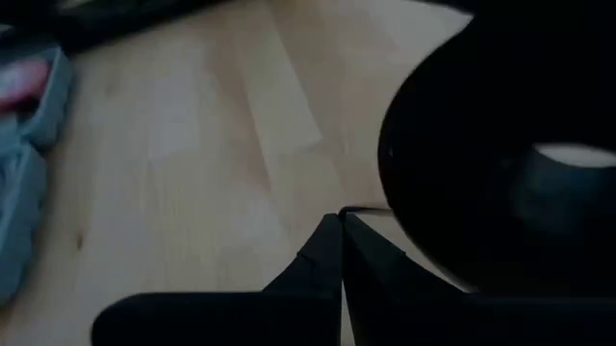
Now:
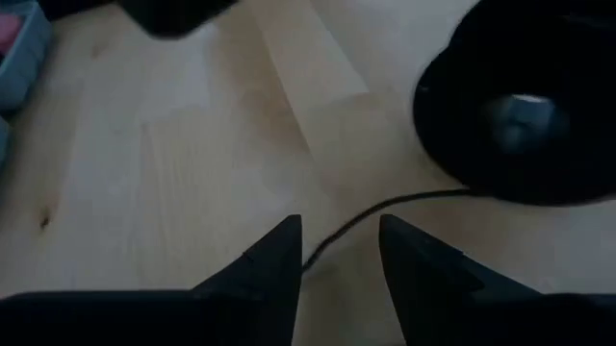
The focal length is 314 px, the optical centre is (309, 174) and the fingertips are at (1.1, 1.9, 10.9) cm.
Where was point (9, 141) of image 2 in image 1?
[47, 176]
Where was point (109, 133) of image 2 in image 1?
[123, 170]
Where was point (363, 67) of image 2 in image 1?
[321, 116]
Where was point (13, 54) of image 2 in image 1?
[46, 100]
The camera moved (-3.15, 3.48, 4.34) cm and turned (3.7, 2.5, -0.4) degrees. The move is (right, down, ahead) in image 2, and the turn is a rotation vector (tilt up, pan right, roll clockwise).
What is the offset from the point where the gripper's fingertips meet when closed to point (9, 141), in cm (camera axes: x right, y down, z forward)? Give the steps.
In image 1: (47, 176)
Lens distortion: small
With the camera's turn undone = (47, 176) rotated by (-3.7, -2.5, 0.4) degrees = (22, 195)
Parallax in y = 195 − 141 = 54 px
Pixels from centre = 195 − 174 = 21 px
Depth = (focal length × move down − pixels from centre × move ahead) ÷ parallax = (314 × 3.48 − 21 × 4.34) ÷ 54 = (1092.72 − 91.14) ÷ 54 = 1001.58 ÷ 54 = 18.5 cm
Right of the camera ≈ -18.0 cm
Down from the camera ≈ -2.0 cm
From the fingertips = (right, down, depth) − fingertips = (-18.0, -2.0, 18.5) − (1.1, 1.9, 10.9) = (-19.1, -3.9, 7.6) cm
Between the fingers? no
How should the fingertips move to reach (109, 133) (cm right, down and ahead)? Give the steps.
In image 1: (123, 170)
Lens distortion: small
With the camera's turn undone = (123, 170) rotated by (-3.7, -2.5, 0.4) degrees = (104, 189)
Parallax in y = 189 − 133 = 56 px
Pixels from centre = 189 − 174 = 15 px
Depth = (focal length × move down − pixels from centre × move ahead) ÷ parallax = (314 × 3.48 − 15 × 4.34) ÷ 56 = (1092.72 − 65.1) ÷ 56 = 1027.62 ÷ 56 = 18.4 cm
Right of the camera ≈ -11.9 cm
Down from the camera ≈ -2.4 cm
From the fingertips = (right, down, depth) − fingertips = (-11.9, -2.4, 18.4) − (1.1, 1.9, 10.9) = (-13.0, -4.3, 7.5) cm
Between the fingers? no
